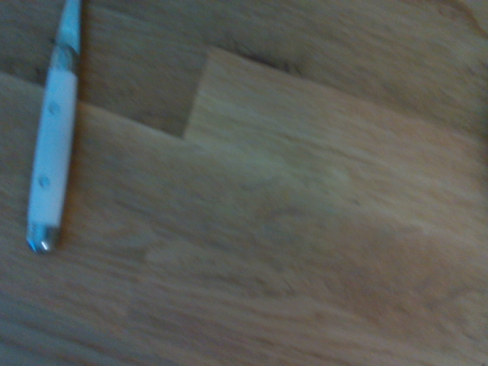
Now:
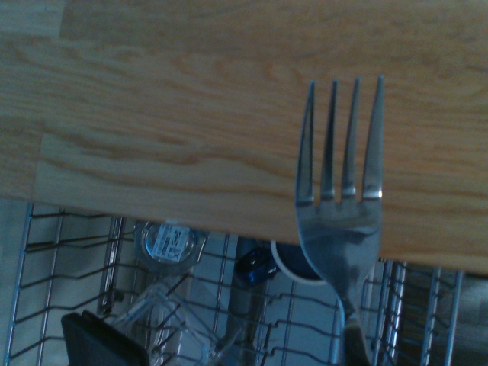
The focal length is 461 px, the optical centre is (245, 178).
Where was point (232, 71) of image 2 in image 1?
out of view
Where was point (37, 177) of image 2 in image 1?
out of view
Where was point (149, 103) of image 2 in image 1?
out of view
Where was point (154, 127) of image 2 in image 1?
out of view
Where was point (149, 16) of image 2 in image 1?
out of view
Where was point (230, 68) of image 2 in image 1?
out of view
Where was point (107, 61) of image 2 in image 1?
out of view
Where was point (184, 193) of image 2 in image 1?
out of view
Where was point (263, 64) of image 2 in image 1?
out of view
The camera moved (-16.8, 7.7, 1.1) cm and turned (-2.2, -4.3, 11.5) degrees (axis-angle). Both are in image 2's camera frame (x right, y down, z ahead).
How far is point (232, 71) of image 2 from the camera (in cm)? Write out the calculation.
Match in image 1: out of view, so can't triangulate
Estimated depth ≈ 25.5 cm
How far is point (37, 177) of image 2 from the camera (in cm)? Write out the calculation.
Match in image 1: out of view, so can't triangulate
Estimated depth ≈ 26.4 cm
